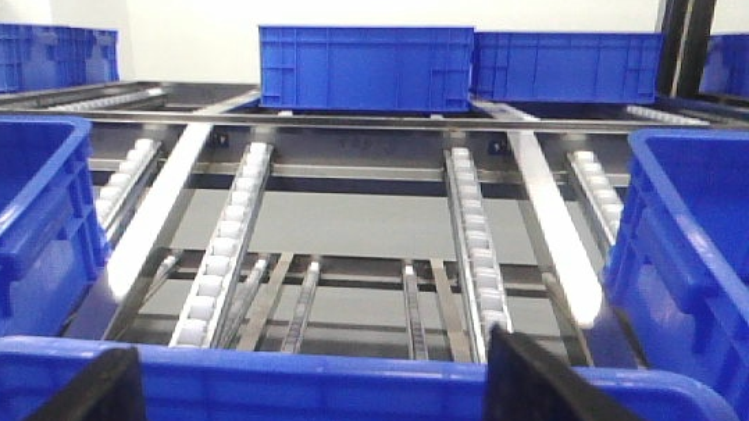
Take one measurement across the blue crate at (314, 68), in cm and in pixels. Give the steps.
Actual size ≈ 41.5 cm
Opposite edges: (261, 68), (468, 70)
Apparent size = √((468 − 261)² + (70 − 68)²) = 207 px
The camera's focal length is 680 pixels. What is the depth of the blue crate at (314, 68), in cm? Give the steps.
Distance = focal length × actual size ÷ apparent size = 680 × 41.5 ÷ 207 = 136.3 cm
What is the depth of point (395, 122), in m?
1.050
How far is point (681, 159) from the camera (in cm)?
65.0
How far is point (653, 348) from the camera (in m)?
0.579
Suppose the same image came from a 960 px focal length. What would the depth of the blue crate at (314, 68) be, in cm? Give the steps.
Distance = focal length × actual size ÷ apparent size = 960 × 41.5 ÷ 207 = 192.5 cm
